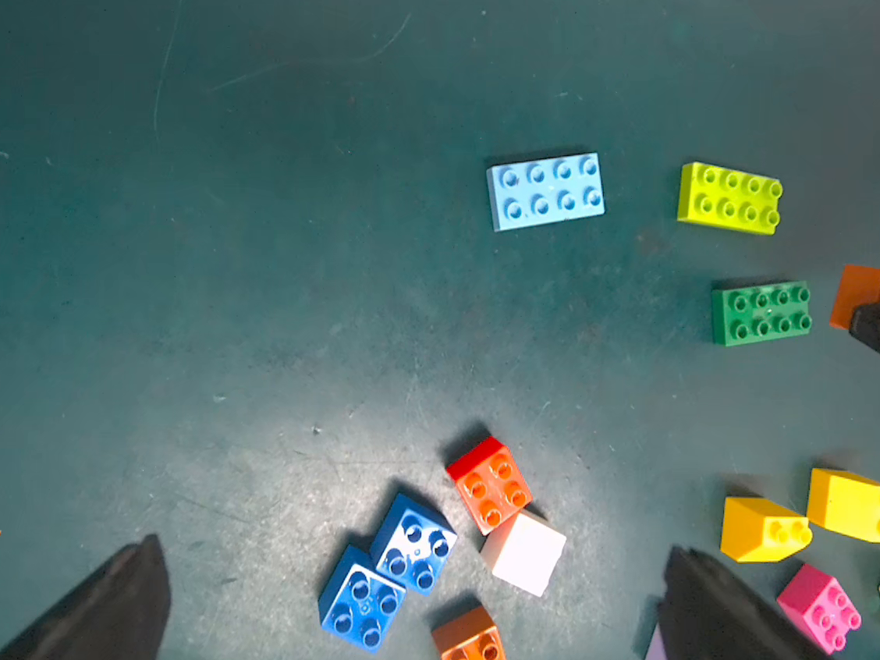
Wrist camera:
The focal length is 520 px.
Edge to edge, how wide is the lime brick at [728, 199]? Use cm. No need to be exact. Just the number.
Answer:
3
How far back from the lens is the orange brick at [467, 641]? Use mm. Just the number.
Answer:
266
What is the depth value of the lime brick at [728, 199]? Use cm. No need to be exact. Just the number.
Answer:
31
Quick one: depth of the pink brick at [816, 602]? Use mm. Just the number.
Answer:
317
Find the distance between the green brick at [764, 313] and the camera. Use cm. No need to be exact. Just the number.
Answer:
31
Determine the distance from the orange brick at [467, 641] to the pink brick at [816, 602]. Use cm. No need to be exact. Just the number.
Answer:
22
